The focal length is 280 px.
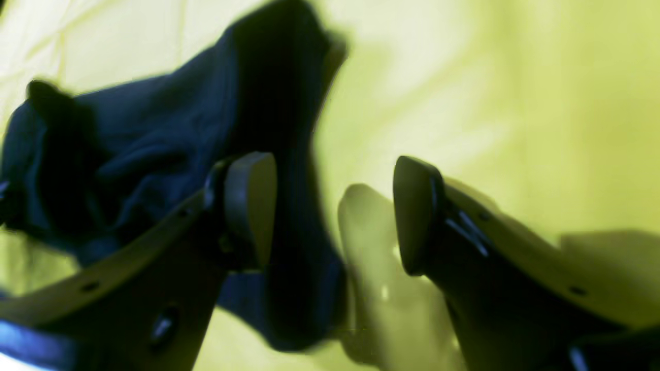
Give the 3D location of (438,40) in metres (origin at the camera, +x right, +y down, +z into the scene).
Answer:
(0.059, -0.080, 0.155)

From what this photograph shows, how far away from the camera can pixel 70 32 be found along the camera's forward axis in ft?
1.090

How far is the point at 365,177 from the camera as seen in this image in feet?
0.537

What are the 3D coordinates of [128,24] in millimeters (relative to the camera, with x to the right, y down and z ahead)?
(-210, -168, 291)

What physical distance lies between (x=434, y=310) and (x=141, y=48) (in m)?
0.340

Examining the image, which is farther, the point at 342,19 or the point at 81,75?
the point at 81,75

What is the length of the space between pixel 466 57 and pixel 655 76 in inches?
3.01

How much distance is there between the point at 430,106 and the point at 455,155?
3.0cm

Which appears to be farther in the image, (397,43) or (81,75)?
(81,75)

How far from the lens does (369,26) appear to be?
0.171 m

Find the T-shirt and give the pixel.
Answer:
[155, 139]

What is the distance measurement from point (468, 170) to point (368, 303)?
0.089 metres

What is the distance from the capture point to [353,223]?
16.4cm

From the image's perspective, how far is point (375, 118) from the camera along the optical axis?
0.165 m

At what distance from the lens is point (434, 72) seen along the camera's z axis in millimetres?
154

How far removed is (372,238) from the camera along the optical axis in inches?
6.27

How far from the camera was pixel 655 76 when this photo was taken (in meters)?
0.117
